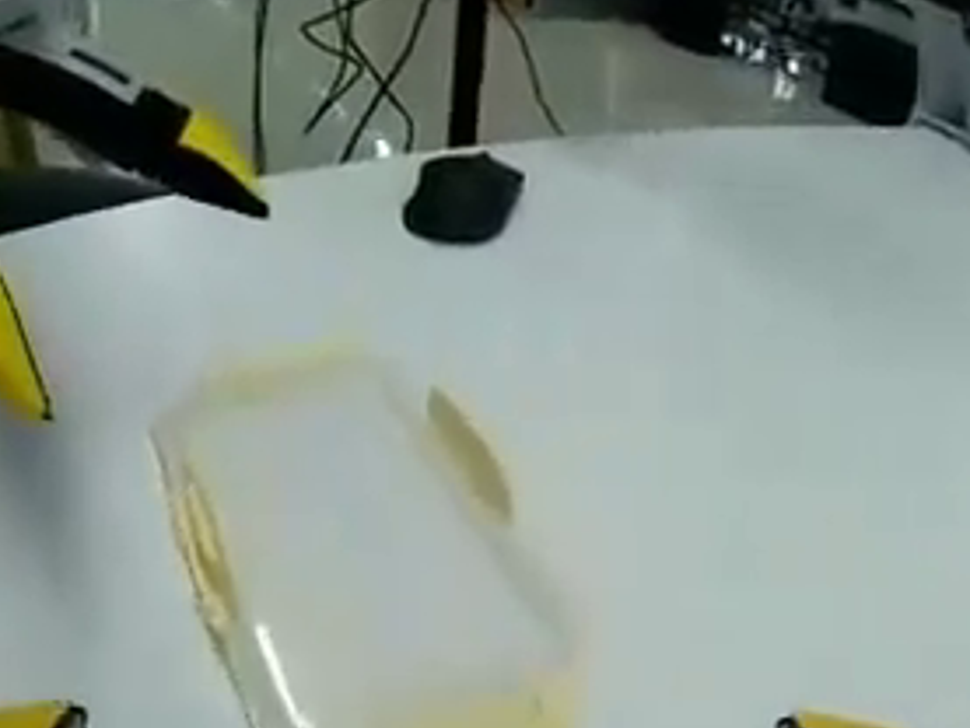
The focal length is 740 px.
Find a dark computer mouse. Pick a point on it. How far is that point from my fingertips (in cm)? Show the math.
Where the fingertips would meet: at (478, 657), depth ≈ 12.8 cm
Dark computer mouse: at (463, 201), depth ≈ 43.0 cm
Forward = object depth − fingertip depth = 43.0 − 12.8 = 30.2 cm
Right of the fingertips ≈ 1.6 cm
Down from the fingertips ≈ -14.8 cm
Distance = √(forward² + right² + down²) = √(30.2² + 1.6² + (-14.8)²) = 33.7 cm
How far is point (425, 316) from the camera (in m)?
0.37
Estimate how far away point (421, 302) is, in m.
0.38
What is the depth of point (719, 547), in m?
0.26
